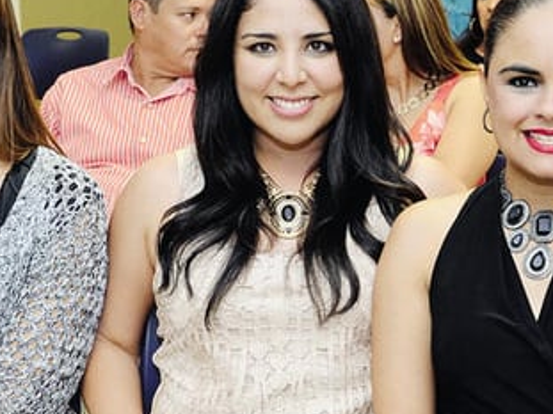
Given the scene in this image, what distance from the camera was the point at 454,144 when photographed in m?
3.37

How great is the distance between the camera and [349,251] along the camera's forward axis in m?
2.01

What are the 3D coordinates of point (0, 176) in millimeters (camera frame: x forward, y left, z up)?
(2196, 454, 48)

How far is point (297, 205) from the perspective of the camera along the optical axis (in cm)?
209

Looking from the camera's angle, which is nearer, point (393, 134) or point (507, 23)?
point (507, 23)

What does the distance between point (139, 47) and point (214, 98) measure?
1666 mm

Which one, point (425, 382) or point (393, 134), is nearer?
point (425, 382)

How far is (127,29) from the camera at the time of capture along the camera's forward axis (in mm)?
8512

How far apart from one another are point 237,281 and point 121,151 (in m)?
1.71

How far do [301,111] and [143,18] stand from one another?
1.84 m

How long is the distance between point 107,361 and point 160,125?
1587 millimetres

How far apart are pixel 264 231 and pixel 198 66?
0.31 meters

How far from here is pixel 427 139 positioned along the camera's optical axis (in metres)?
3.59

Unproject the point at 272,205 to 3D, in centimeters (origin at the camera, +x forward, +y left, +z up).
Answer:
(209, 0, 0)

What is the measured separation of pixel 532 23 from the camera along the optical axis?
71.0 inches

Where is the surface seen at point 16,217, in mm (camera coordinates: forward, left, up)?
(2113, 413, -19)

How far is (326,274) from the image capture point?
198cm

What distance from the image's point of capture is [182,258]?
6.68 ft

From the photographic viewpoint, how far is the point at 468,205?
1882 millimetres

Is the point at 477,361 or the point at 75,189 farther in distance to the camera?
the point at 75,189

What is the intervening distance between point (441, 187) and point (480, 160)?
1225 millimetres
